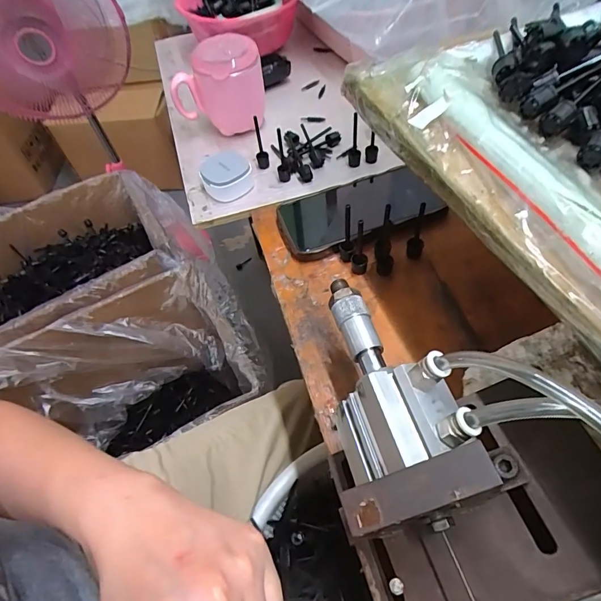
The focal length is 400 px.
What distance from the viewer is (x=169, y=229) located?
3.326ft

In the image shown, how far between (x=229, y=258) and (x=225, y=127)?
84.6 centimetres

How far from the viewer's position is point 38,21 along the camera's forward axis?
29.02 inches

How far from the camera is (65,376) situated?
2.489 feet

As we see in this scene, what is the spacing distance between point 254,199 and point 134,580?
1.203 feet

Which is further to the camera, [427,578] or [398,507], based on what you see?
[427,578]

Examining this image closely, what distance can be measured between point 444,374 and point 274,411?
306mm

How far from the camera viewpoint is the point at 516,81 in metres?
0.235

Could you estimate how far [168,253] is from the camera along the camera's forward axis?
0.816 metres

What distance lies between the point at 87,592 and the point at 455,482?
31.4cm

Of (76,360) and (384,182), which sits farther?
(76,360)

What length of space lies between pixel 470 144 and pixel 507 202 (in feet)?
0.152

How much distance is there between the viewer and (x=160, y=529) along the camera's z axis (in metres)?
0.212

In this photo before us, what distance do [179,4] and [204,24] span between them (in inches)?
3.10

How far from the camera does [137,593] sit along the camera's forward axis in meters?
0.186

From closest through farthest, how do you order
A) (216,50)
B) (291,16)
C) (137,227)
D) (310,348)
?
(310,348), (216,50), (291,16), (137,227)

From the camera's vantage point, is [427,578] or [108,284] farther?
[108,284]

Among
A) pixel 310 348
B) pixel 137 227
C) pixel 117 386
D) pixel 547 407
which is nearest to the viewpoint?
pixel 547 407

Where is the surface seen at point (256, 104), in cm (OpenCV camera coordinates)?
(-5.4, -24.0, 49.2)

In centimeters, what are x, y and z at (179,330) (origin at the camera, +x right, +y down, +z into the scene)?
(-24.4, 6.1, 81.0)

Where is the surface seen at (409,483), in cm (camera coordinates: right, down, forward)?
(4.9, 8.3, 18.1)

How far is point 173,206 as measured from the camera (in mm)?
1018

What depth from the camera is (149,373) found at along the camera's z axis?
2.919 ft
